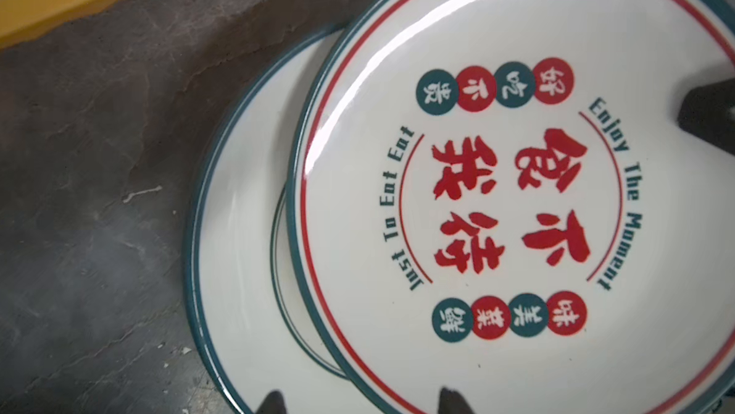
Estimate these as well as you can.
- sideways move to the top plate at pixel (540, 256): right by 7.9 cm
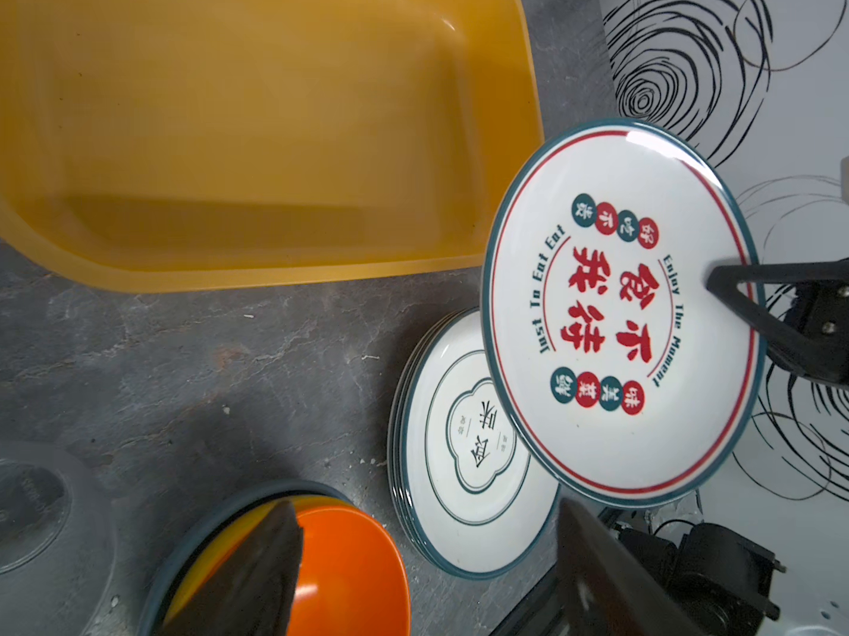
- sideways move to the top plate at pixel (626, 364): right by 11.8 cm
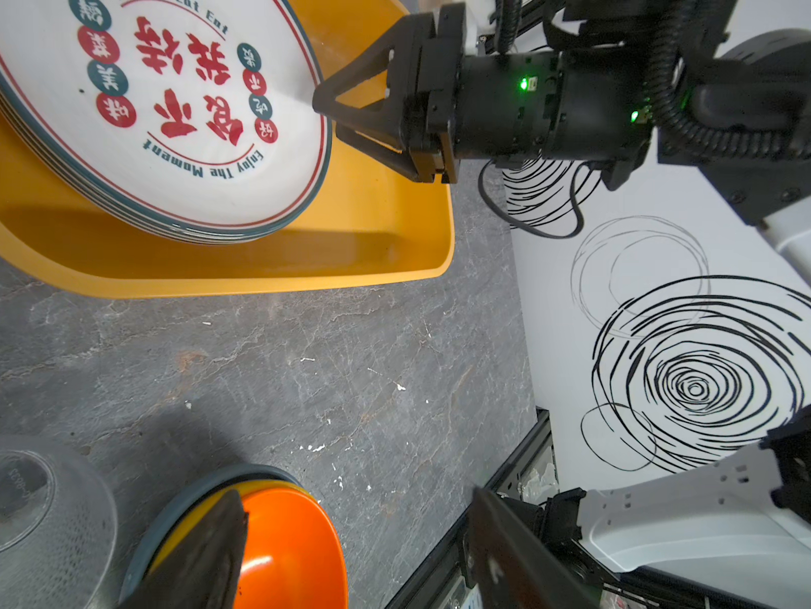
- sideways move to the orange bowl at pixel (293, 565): left by 4.0 cm
